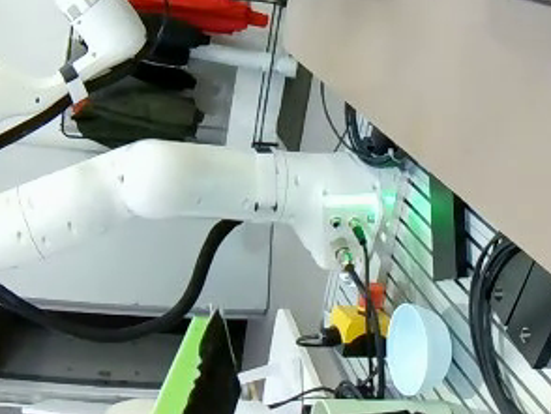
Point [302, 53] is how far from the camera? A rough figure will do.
approximately 99 cm
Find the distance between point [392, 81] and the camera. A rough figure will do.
approximately 65 cm
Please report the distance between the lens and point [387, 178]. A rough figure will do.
approximately 98 cm
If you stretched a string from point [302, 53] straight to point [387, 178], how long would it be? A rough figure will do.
approximately 22 cm
